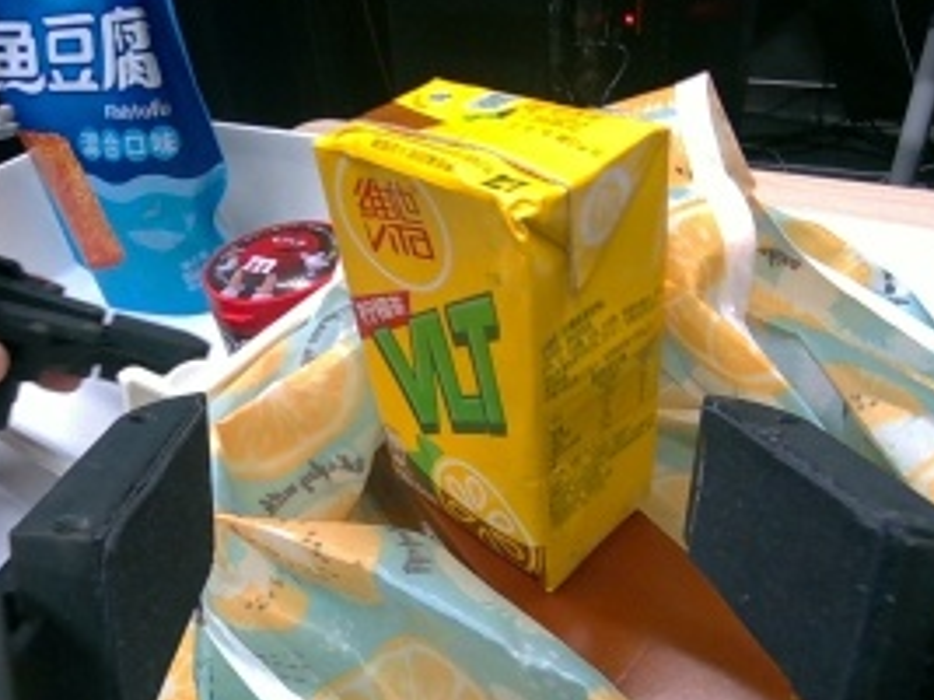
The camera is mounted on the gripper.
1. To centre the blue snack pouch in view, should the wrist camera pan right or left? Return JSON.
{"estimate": "left"}
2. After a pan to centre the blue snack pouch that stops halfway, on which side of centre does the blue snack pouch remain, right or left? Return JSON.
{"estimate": "left"}
